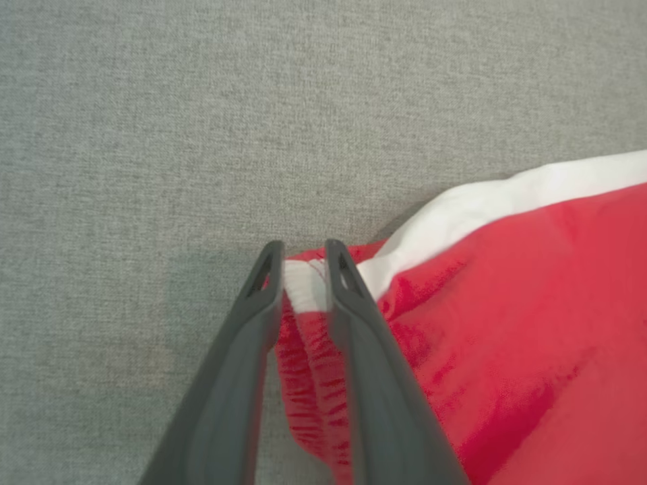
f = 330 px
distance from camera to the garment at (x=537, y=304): 15 cm
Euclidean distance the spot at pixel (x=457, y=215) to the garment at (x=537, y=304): 6 cm
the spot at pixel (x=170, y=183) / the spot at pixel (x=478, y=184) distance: 13 cm
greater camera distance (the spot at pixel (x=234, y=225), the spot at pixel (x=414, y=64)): the spot at pixel (x=414, y=64)
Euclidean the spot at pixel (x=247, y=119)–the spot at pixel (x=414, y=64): 8 cm
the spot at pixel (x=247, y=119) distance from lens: 14 cm
